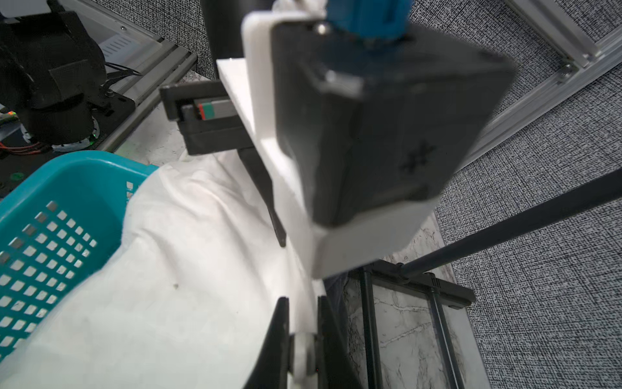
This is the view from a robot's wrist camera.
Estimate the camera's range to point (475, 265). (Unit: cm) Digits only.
51.9

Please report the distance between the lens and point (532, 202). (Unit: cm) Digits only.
47.2

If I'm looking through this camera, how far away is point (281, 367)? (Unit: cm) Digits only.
6.1

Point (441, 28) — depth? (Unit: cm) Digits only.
44.1

